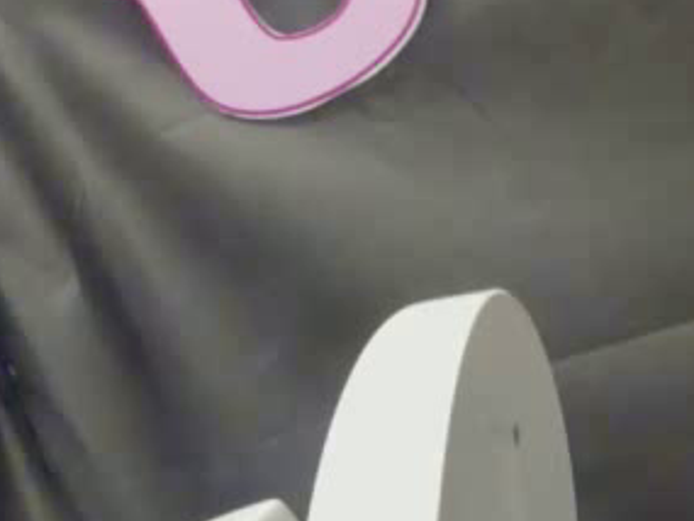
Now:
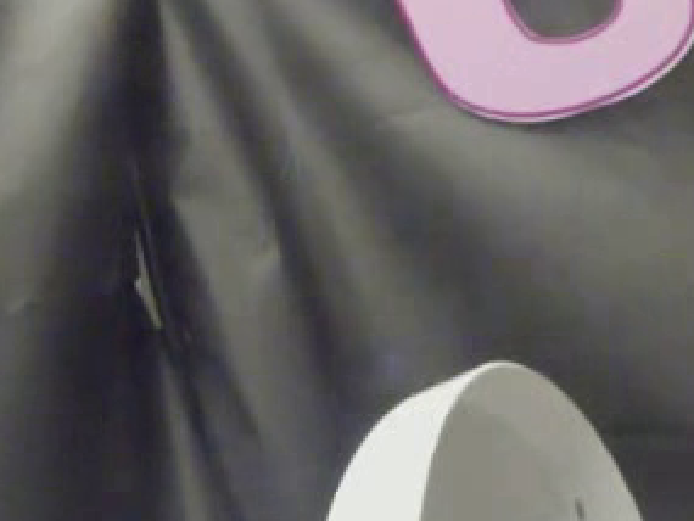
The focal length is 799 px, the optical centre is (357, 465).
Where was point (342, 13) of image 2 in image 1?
[106, 39]
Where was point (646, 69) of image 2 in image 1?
[383, 47]
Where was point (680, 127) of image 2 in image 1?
[426, 96]
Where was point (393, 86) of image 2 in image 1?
[161, 102]
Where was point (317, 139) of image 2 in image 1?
[97, 166]
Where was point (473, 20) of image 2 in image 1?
[220, 28]
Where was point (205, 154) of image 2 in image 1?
out of view
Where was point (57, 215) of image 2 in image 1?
out of view
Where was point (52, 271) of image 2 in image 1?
out of view
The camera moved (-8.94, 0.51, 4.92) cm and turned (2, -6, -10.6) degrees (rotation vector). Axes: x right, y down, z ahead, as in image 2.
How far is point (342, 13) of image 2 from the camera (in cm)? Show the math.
Same point in image 1: (106, 39)
Lens distortion: too large to triangulate
Depth by eye ≈ 75.6 cm
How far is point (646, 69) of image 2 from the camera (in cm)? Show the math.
Same point in image 1: (383, 47)
Lens distortion: too large to triangulate
Depth by eye ≈ 60.7 cm
